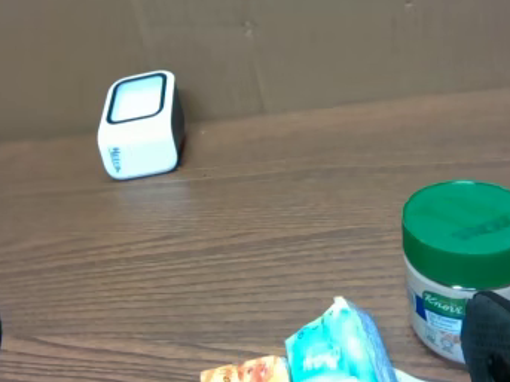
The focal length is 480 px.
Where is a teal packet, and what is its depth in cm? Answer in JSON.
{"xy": [338, 360], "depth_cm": 24.1}
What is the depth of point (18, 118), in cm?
77.2
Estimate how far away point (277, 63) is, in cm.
61.0
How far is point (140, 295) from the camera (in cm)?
37.9
